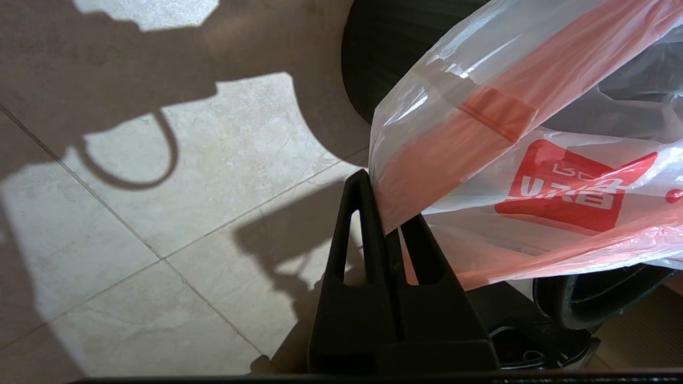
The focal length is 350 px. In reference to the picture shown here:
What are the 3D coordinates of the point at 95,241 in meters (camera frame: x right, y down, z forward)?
(-0.238, 0.043, 0.334)

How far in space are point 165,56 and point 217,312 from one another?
1.043 ft

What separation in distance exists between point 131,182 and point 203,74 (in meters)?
0.121

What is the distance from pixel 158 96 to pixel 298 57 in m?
0.128

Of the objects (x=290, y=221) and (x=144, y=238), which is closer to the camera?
(x=144, y=238)

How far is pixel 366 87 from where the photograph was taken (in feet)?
1.108

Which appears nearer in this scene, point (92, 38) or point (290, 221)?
point (92, 38)

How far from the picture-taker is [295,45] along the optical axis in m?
0.323

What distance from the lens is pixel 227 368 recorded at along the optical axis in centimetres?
51.1

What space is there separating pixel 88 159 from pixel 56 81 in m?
0.066

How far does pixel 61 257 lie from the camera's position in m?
0.327

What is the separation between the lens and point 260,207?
1.311 feet

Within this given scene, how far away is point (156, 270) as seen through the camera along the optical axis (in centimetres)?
38.0

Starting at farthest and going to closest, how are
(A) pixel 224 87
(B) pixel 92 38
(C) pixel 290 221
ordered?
(C) pixel 290 221 → (A) pixel 224 87 → (B) pixel 92 38

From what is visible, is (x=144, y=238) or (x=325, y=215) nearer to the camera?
(x=144, y=238)

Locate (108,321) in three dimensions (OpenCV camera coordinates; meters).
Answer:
(-0.260, 0.138, 0.385)

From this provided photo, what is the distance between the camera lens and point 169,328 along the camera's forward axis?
1.402 feet

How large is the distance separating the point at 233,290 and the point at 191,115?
234mm

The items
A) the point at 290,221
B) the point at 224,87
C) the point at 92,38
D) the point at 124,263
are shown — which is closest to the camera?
the point at 92,38

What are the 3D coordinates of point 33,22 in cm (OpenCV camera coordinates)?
(-20.9, -11.8, 23.5)

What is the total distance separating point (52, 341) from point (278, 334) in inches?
10.62

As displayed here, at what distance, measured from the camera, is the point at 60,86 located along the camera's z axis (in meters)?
0.259

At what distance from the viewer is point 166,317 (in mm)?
418
